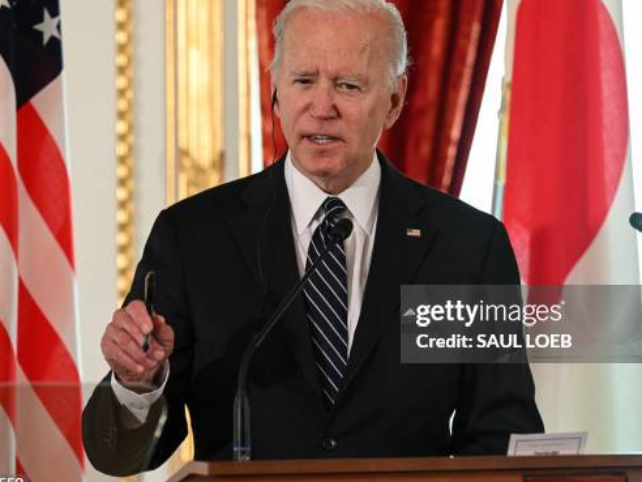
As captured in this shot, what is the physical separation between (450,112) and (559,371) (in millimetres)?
1054

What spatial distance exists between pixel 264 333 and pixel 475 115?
4303 mm

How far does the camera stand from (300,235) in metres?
5.27

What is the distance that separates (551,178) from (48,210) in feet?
5.38

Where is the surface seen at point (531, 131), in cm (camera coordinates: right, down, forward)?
(69, -36, 787)

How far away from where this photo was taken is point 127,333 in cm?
407

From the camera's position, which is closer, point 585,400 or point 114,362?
point 114,362

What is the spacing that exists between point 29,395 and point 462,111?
2.10 meters

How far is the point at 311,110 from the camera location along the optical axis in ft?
17.0

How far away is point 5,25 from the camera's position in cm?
717

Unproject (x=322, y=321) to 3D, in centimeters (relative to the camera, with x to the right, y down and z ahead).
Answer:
(0, 17, 505)

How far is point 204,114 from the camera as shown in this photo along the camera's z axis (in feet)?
27.1

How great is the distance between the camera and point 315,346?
5.00m

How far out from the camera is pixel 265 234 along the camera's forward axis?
205 inches

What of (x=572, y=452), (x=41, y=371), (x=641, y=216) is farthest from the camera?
(x=41, y=371)

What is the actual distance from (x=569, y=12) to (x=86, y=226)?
1757 millimetres

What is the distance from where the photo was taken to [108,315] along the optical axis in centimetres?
803

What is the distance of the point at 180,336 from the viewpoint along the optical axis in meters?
5.04

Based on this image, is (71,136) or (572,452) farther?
(71,136)

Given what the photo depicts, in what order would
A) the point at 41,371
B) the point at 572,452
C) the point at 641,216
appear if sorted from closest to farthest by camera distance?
the point at 572,452 → the point at 641,216 → the point at 41,371

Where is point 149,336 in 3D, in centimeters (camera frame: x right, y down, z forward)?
(-29, 16, 411)

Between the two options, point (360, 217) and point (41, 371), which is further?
point (41, 371)

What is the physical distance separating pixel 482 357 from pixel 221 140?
326 centimetres
